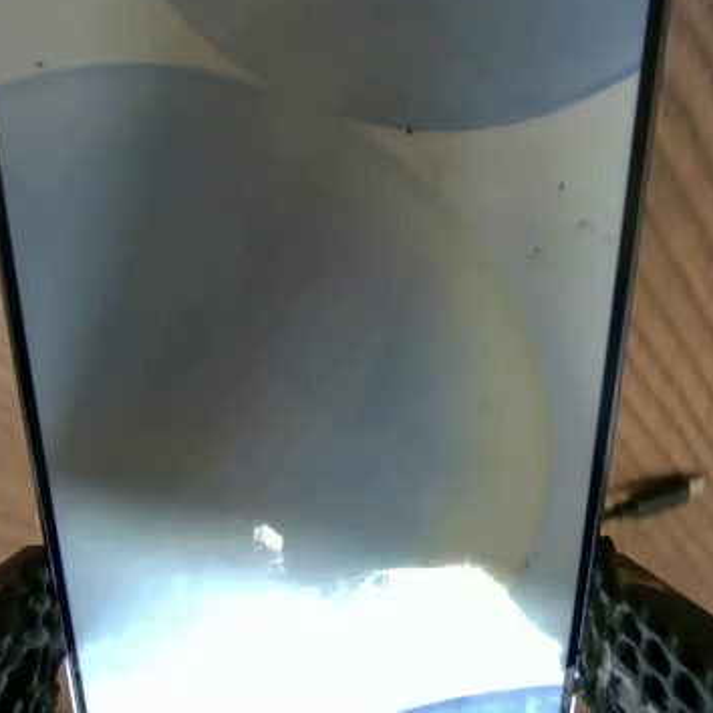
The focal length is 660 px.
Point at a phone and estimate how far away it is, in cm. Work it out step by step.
Position in the image: (315, 331)
Edges: (15, 350), (621, 350)
Apparent span = 621 − 15 = 606 px
Actual span ≈ 7.3 cm
Distance from the camera = focal length × actual span / apparent span = 660 × 7.3 / 606 = 8.0 cm
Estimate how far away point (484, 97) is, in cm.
6.9
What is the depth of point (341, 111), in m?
0.069
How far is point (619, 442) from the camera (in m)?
0.210
